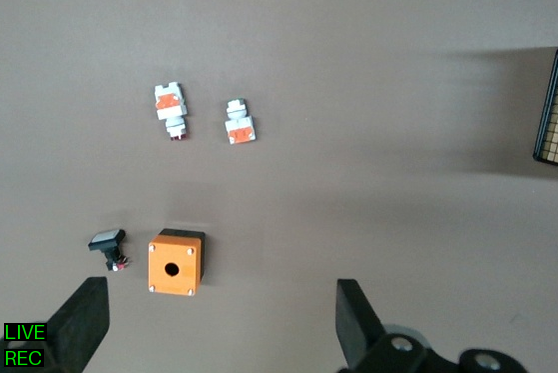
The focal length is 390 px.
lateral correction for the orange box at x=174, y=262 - 3.7 inches left
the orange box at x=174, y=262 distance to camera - 22.2 inches
